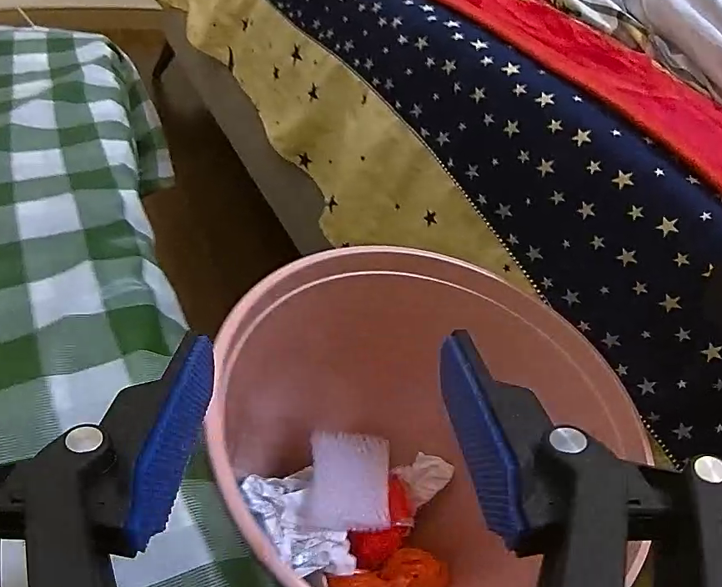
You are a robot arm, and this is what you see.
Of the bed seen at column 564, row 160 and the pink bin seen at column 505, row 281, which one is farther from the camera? Checking the pink bin seen at column 505, row 281 against the bed seen at column 564, row 160, the farther from the camera turns out to be the pink bin.
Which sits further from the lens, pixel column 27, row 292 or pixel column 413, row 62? Out of pixel column 413, row 62 and pixel column 27, row 292, the one further from the camera is pixel column 413, row 62.
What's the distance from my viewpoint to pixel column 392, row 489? Pixel column 392, row 489 has a depth from the camera of 394 millimeters.
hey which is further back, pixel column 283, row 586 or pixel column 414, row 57 Of pixel column 283, row 586 and pixel column 414, row 57, the one sitting further away is pixel column 414, row 57.
